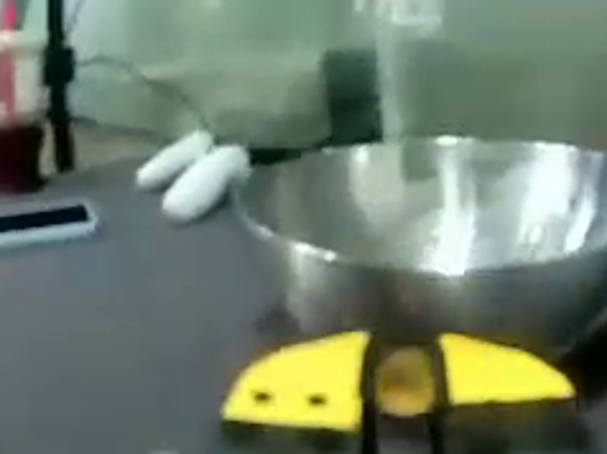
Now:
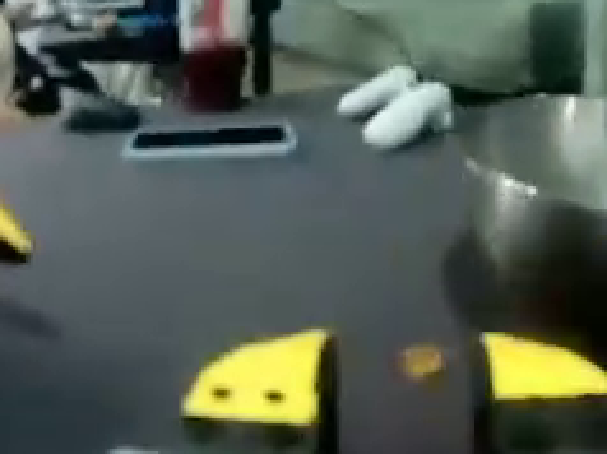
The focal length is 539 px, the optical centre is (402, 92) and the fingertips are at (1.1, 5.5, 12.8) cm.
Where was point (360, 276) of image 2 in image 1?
[176, 358]
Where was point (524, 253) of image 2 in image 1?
[329, 318]
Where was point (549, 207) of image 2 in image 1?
[349, 267]
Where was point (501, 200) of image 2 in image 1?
[297, 265]
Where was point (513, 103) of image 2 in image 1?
[306, 159]
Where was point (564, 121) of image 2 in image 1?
[358, 172]
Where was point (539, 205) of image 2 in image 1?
[338, 266]
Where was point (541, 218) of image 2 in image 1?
[342, 279]
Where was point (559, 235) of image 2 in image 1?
[363, 296]
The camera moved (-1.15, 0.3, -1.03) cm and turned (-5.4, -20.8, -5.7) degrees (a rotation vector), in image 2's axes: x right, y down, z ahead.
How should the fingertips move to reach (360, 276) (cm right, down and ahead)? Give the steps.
In image 1: (176, 358)
Lens distortion: too large to triangulate
Estimated depth ≈ 28.6 cm
Right of the camera ≈ -2.3 cm
Down from the camera ≈ 10.2 cm
From the fingertips = (right, down, depth) − fingertips = (-2.3, 10.2, 28.6) − (1.1, 5.5, 12.8) = (-3.4, 4.7, 15.8) cm
Between the fingers? no
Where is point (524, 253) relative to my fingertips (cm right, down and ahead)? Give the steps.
In image 1: (329, 318)
Lens distortion: too large to triangulate
Estimated depth ≈ 19.2 cm
Right of the camera ≈ 4.6 cm
Down from the camera ≈ 6.0 cm
From the fingertips = (right, down, depth) − fingertips = (4.6, 6.0, 19.2) − (1.1, 5.5, 12.8) = (3.5, 0.5, 6.4) cm
Between the fingers? no
